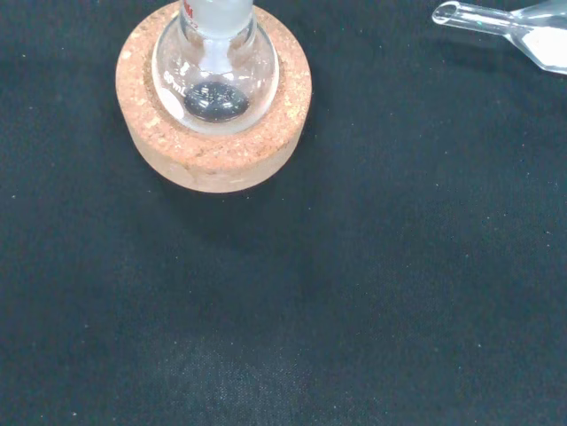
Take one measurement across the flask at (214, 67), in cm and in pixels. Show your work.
Actual size ≈ 5.0 cm
Edges: (151, 67), (278, 67)
Size in pixels = 278 − 151 = 127 px
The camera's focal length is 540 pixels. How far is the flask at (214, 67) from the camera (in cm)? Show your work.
Distance from the camera = focal length × actual size / size in pixels = 540 × 5.0 / 127 = 21.3 cm
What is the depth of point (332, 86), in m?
0.26
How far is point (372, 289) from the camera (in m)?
0.23
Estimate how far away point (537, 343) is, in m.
0.23
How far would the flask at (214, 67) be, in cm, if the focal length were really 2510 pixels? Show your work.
Distance from the camera = focal length × actual size / size in pixels = 2510 × 5.0 / 127 = 98.8 cm
